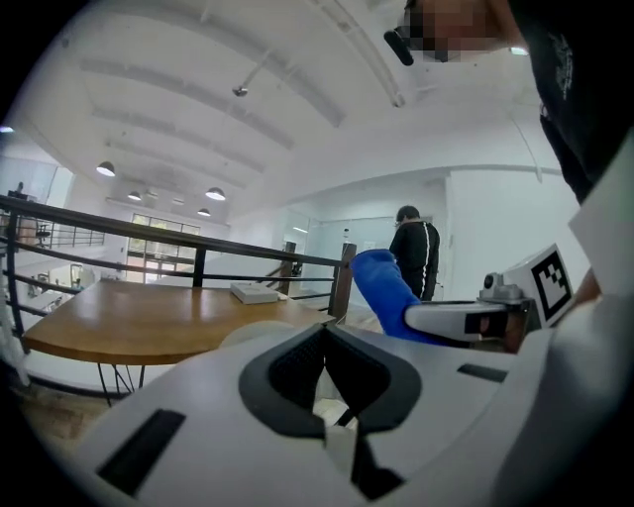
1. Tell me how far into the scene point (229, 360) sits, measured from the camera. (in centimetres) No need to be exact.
It's about 5 cm away.
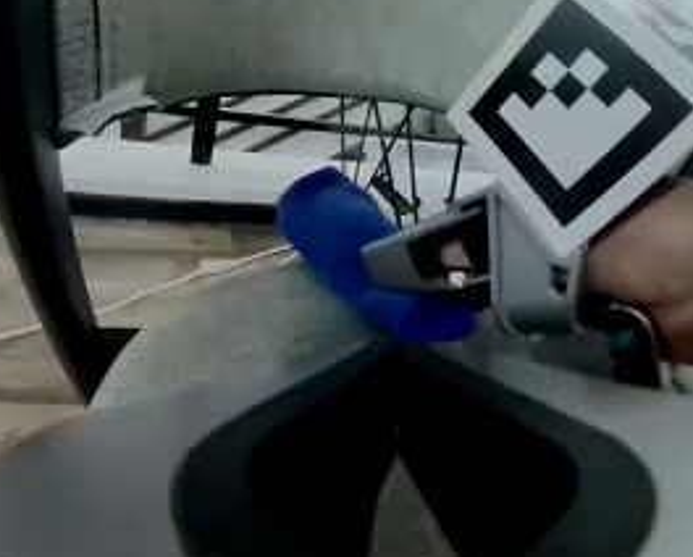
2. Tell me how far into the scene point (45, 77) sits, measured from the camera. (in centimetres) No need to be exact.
It's about 11 cm away.
